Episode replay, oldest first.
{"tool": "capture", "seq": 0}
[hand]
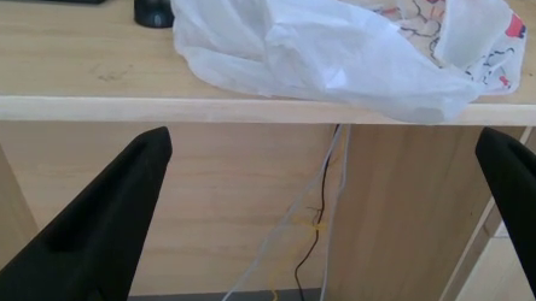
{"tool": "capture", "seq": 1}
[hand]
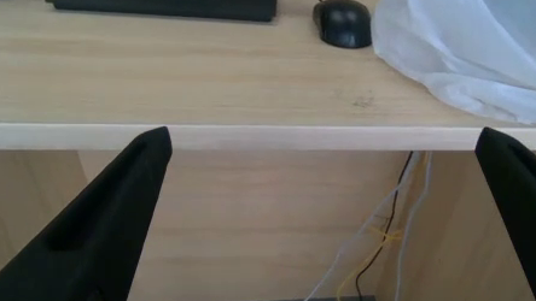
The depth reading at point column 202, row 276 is 1.101 metres.
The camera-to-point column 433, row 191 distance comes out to 0.814 metres.
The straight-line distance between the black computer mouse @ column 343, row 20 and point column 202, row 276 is 0.907 metres.
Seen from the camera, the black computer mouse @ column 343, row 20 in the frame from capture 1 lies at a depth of 0.370 metres.
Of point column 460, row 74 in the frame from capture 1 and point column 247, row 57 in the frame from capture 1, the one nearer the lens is point column 460, row 74 in the frame from capture 1.
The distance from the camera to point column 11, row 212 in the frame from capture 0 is 0.898 metres.
